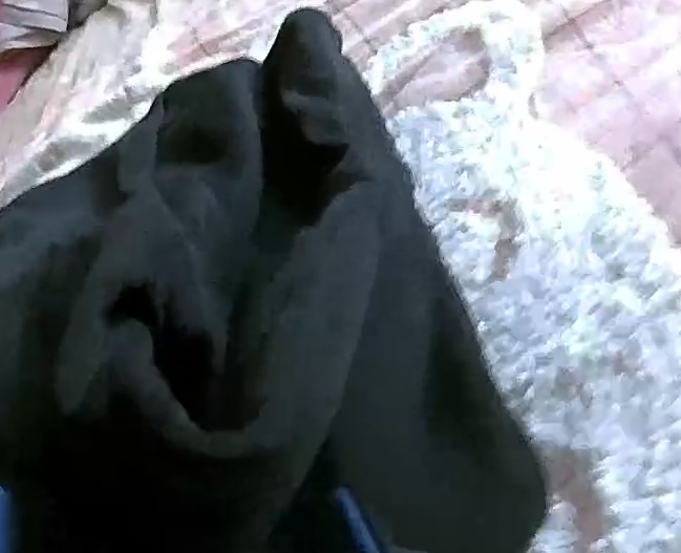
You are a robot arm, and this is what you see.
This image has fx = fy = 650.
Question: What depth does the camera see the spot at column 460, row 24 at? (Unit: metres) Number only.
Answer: 0.268

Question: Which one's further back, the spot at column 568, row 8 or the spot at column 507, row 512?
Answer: spot at column 568, row 8

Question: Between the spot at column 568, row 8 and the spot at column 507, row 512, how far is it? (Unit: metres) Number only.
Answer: 0.198

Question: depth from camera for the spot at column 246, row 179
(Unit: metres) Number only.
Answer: 0.175

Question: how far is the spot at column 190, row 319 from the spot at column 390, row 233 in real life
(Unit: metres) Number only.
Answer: 0.055

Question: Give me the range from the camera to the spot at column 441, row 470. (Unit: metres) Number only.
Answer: 0.129

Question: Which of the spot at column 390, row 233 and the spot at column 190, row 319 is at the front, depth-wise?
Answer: spot at column 190, row 319

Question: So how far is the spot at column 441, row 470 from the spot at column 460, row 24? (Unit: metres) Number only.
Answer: 0.206

